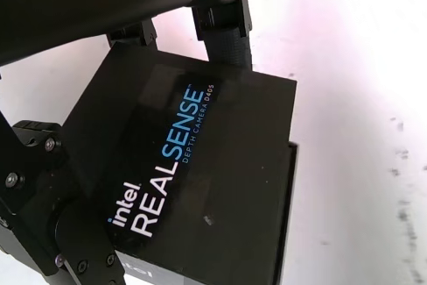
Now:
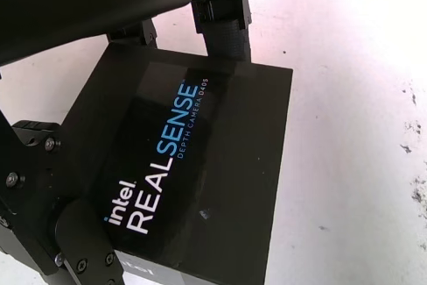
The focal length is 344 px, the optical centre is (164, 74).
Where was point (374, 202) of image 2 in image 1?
[367, 220]
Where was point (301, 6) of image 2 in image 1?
[307, 31]
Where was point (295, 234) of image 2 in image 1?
[299, 249]
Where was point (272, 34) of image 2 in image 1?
[281, 56]
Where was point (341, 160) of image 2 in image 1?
[340, 179]
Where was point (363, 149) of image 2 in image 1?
[359, 170]
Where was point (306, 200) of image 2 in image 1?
[309, 217]
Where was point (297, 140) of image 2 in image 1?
[302, 160]
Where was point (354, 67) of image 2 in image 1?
[353, 92]
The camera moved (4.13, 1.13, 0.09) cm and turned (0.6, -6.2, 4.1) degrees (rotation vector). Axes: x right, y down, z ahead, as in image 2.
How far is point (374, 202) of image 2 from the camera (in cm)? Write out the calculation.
Same point in image 1: (367, 220)
Lens distortion: small
Without the rotation = (367, 220) rotated by (-0.6, 6.2, -4.1) degrees = (433, 218)
Parallax in x = 433 - 374 = 59 px
Pixels from centre = 433 - 164 = 269 px
Depth = (focal length * move right - pixels from centre * move ahead) / parallax = (344 * 4.13 - 269 * 0.09) / 59 = (1420.72 - 24.21) / 59 = 1396.51 / 59 = 23.7 cm
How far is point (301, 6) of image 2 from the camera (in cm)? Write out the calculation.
Same point in image 1: (307, 31)
Lens distortion: small
Without the rotation = (307, 31) rotated by (-0.6, 6.2, -4.1) degrees = (349, 20)
Parallax in x = 349 - 301 = 48 px
Pixels from centre = 349 - 164 = 185 px
Depth = (focal length * move right - pixels from centre * move ahead) / parallax = (344 * 4.13 - 185 * 0.09) / 48 = (1420.72 - 16.65) / 48 = 1404.07 / 48 = 29.3 cm
